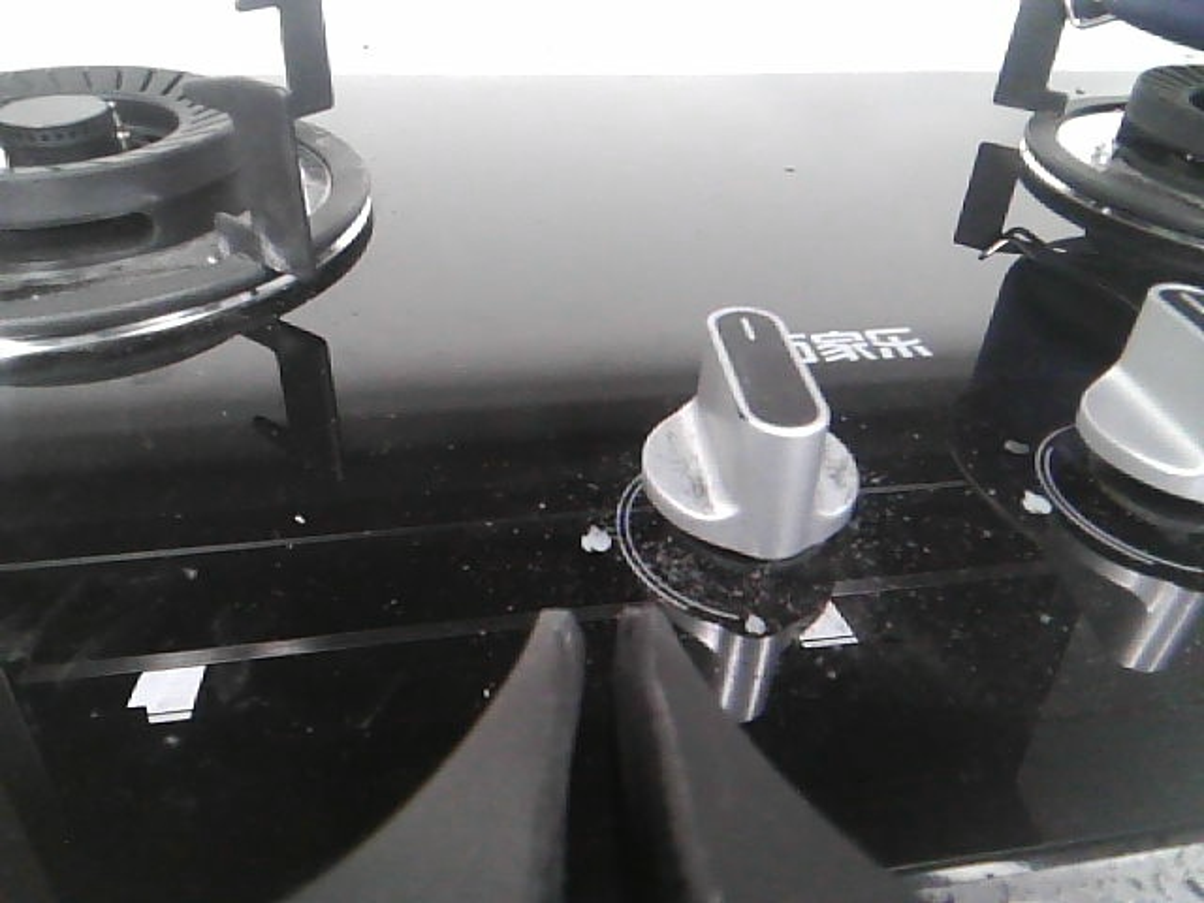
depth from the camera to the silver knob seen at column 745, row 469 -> Approximately 162 millimetres.
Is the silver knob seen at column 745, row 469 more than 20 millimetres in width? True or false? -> True.
